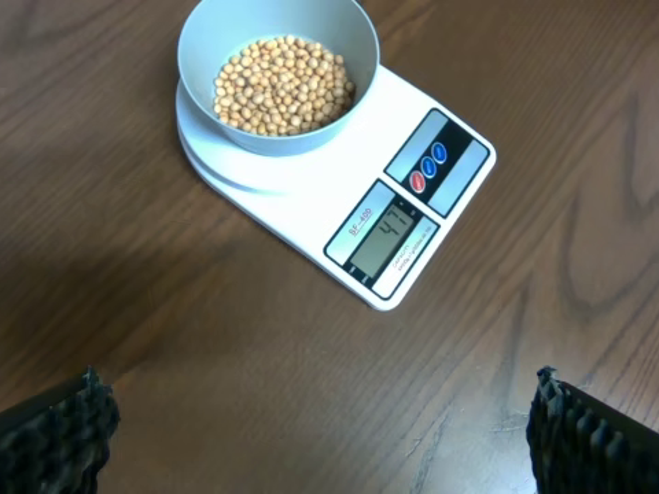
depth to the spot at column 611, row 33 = 39.4 cm
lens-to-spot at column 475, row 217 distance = 33.4 cm
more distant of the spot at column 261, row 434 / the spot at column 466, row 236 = the spot at column 466, row 236
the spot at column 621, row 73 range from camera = 38.2 cm
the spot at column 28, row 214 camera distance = 31.4 cm
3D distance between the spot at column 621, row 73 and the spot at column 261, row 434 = 41.0 cm
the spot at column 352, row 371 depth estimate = 29.7 cm
